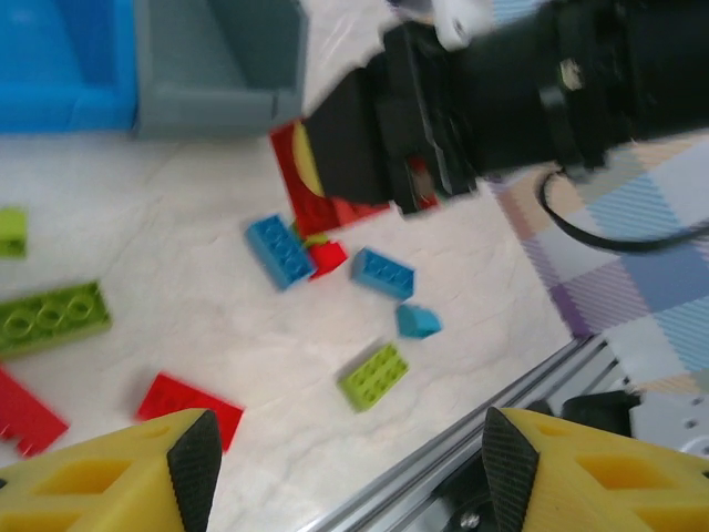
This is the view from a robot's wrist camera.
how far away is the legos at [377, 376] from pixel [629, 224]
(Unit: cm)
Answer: Around 44.9 cm.
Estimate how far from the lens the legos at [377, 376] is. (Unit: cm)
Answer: Approximately 38.1 cm.
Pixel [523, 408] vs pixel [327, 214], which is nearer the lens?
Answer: Pixel [327, 214] is in front.
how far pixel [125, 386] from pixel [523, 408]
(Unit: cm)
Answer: Approximately 41.0 cm.
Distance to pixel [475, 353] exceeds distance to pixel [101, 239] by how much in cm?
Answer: 16.5 cm behind.
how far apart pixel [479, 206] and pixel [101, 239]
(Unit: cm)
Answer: 47.7 cm or so.
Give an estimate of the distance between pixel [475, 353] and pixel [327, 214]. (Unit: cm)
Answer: About 31.6 cm.
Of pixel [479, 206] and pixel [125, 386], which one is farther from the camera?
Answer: My answer is pixel [479, 206].
